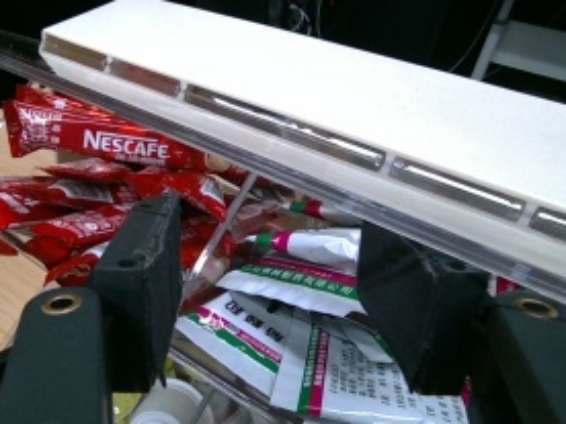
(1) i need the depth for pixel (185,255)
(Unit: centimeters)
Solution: Approx. 16.1 cm
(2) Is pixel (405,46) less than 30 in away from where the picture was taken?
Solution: Nope
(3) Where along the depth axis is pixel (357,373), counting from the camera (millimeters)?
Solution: Approx. 148 mm
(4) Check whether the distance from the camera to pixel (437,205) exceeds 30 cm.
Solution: Nope
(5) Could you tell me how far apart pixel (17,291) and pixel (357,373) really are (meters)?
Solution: Approx. 0.361 m
